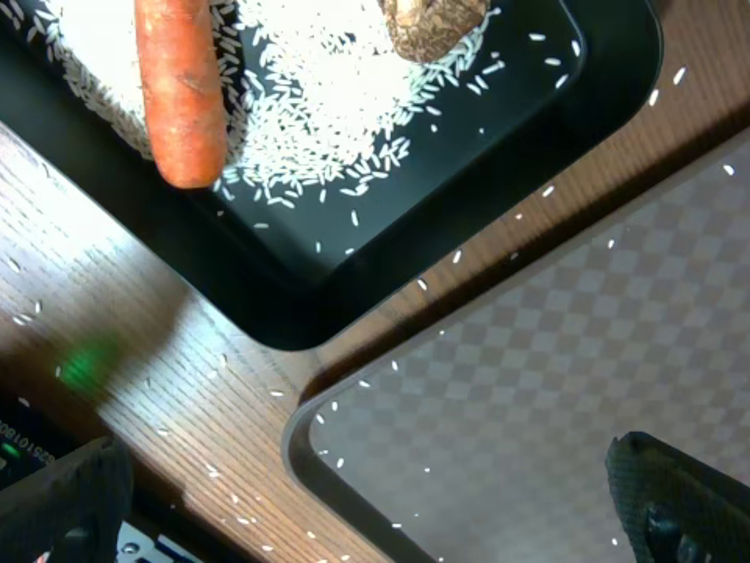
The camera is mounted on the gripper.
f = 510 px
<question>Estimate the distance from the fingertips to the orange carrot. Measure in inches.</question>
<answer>6</answer>
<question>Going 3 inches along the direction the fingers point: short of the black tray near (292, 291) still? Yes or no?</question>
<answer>Yes.</answer>
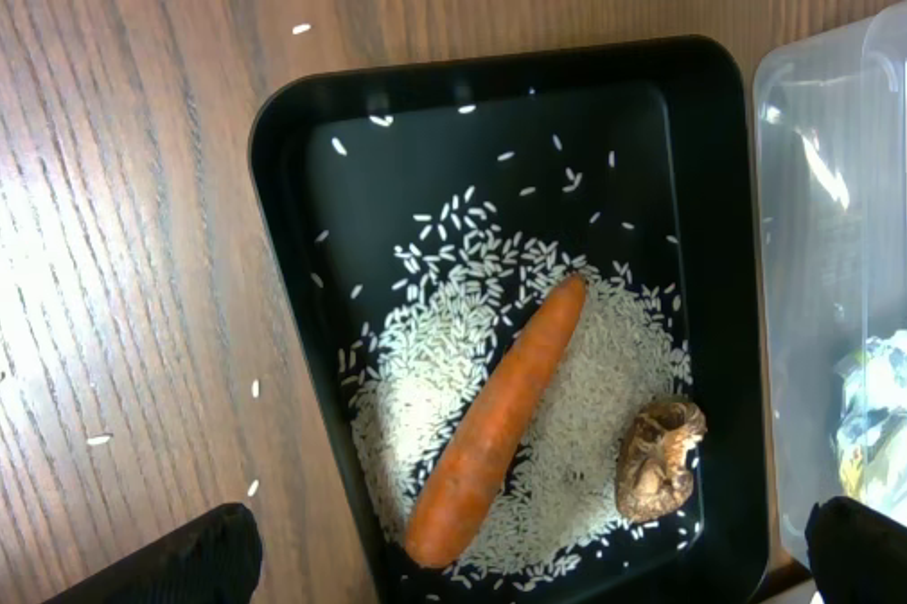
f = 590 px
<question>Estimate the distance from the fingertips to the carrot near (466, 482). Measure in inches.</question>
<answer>6</answer>
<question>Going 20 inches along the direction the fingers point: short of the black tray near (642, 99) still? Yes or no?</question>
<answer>No.</answer>
